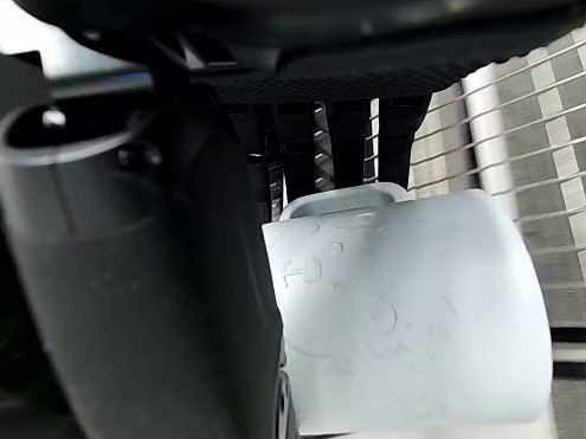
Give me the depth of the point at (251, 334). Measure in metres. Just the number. 0.063
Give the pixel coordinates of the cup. (407, 320)
